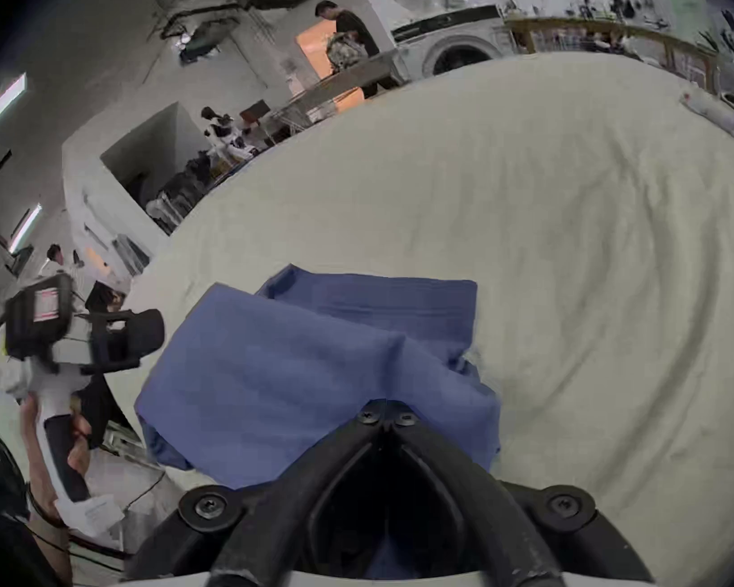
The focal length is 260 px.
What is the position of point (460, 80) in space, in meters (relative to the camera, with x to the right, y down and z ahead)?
(0.223, -0.533, 0.460)

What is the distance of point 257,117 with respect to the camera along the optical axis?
4329mm

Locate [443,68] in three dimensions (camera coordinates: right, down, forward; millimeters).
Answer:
(387, -1225, 981)

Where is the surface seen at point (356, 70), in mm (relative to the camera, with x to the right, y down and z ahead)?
(-92, -1327, 1137)

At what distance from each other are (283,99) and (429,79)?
19.764 ft

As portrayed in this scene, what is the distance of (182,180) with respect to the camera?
377.8 centimetres

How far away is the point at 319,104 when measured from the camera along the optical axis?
1.422m

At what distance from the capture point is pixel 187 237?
0.648 meters

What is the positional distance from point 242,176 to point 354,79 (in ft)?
3.330

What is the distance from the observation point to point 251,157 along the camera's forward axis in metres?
3.365

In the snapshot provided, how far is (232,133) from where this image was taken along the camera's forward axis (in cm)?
311.0

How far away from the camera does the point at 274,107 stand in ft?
16.005

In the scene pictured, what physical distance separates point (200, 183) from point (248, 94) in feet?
8.126

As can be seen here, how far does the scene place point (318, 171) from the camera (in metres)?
0.390

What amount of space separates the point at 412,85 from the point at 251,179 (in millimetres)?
608

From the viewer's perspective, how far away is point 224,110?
3960mm

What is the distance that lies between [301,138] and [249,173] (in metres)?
0.226
